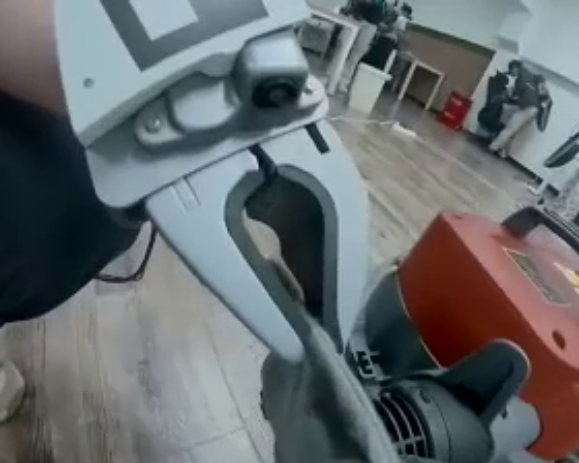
1. Of the spot at pixel (x=381, y=73) and the spot at pixel (x=133, y=296), which is a longer way from the camera?
The spot at pixel (x=381, y=73).
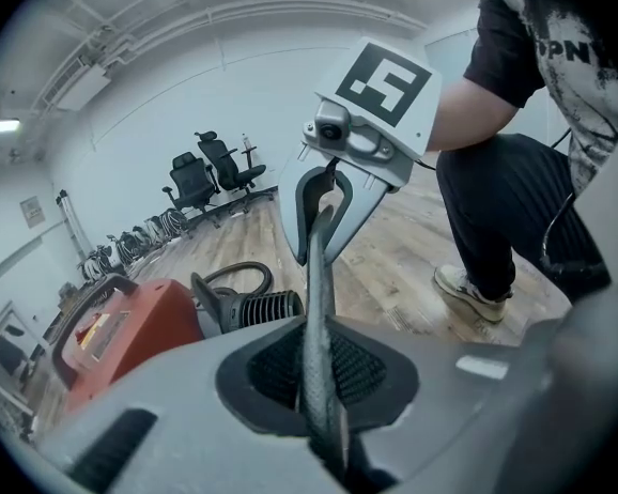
2. Of the spot at pixel (x=268, y=242) and the spot at pixel (x=420, y=227), which is a longer way from the camera?
The spot at pixel (x=268, y=242).
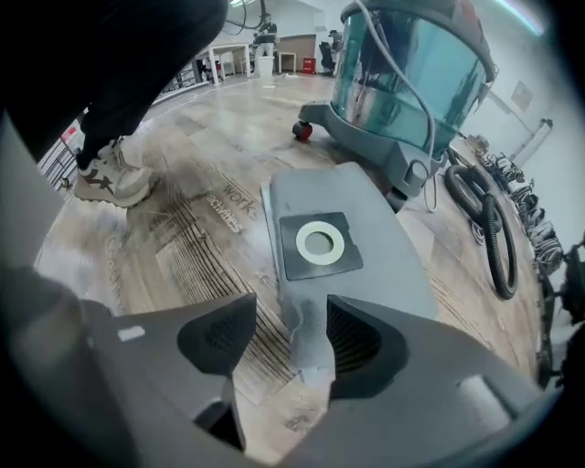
3. Of the dust bag at (x=356, y=248) and the spot at pixel (x=259, y=160), which is a longer way from the camera?
The spot at pixel (x=259, y=160).
